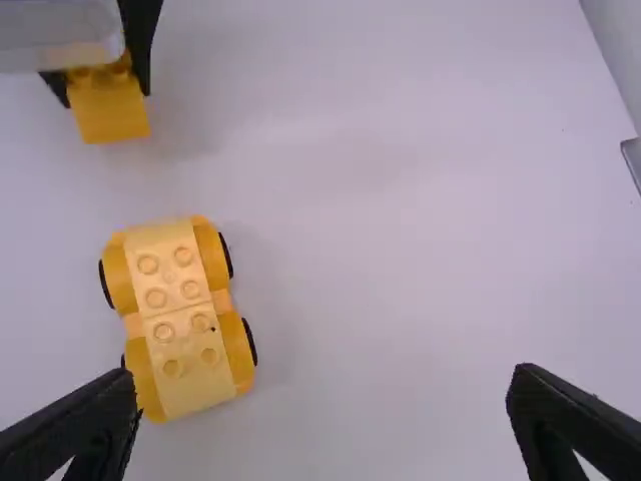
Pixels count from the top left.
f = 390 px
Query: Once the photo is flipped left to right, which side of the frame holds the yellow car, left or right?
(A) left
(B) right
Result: B
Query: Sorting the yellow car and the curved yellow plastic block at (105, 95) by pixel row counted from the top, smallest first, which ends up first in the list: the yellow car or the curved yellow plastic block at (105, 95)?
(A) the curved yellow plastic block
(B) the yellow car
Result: A
